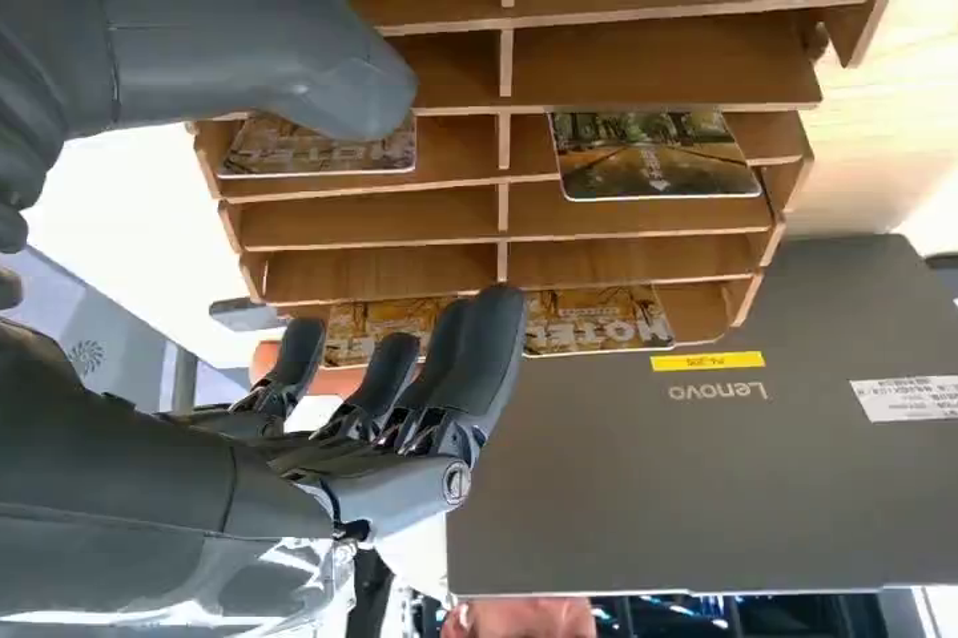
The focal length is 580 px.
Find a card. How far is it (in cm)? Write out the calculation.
Pixel: (632, 156)
Edge pixels: (558, 157), (743, 154)
Size in pixels = sqrt((743 - 558)^2 + (157 - 154)^2) = 185 px
True size: about 5.3 cm
Depth = focal length * true size / size in pixels = 580 * 5.3 / 185 = 16.6 cm
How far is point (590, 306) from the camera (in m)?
0.222
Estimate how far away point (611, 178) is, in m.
0.160
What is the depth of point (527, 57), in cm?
18.2
